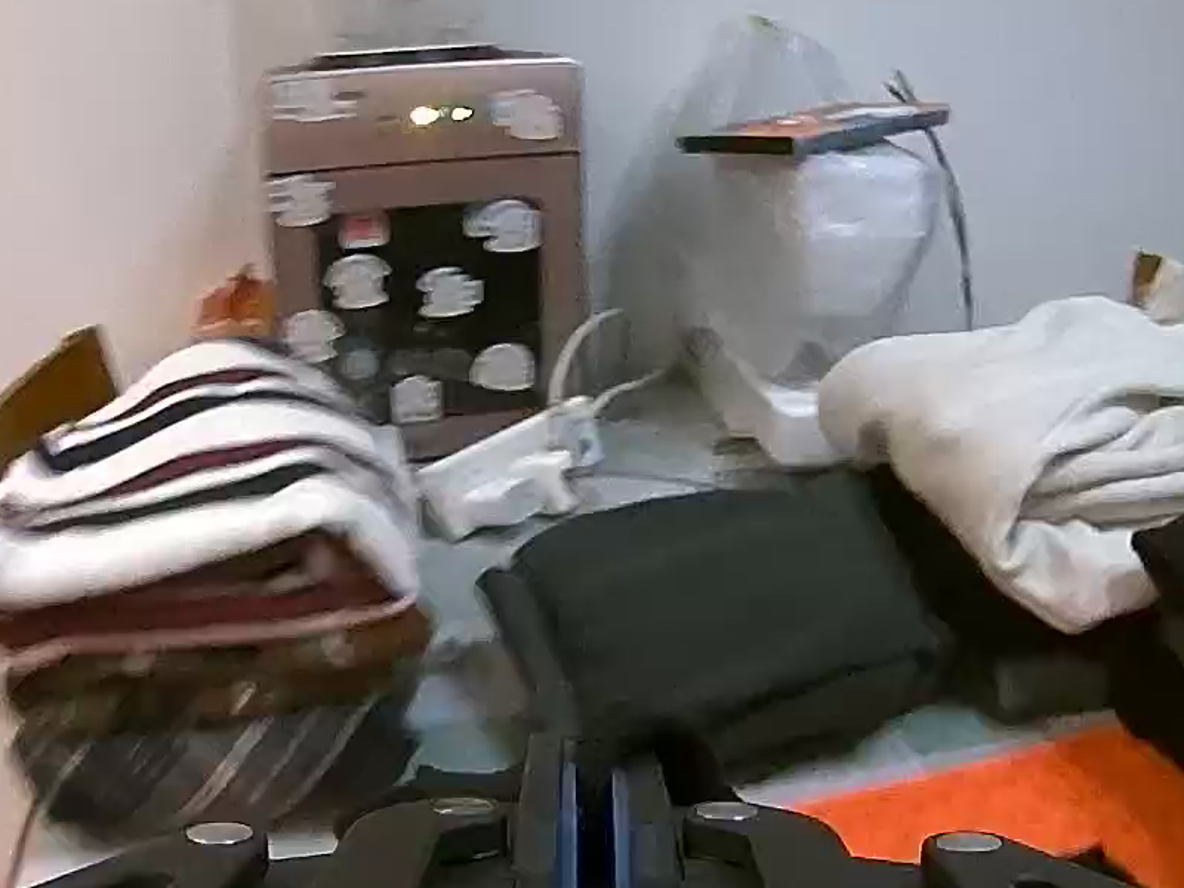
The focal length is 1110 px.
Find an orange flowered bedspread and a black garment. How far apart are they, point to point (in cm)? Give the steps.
Orange flowered bedspread: pixel (1087, 792), depth ≈ 55.3 cm
Black garment: pixel (749, 625), depth ≈ 58.1 cm
Difference across the image ≈ 21.2 cm
Depth difference = 58.1 - 55.3 = 2.8 cm
Straight-line distance = √(difference across the image² + depth difference²) = √(21.2² + 2.8²) = 21.4 cm
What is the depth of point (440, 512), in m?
0.851
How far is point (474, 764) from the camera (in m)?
0.601
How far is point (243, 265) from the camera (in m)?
1.091
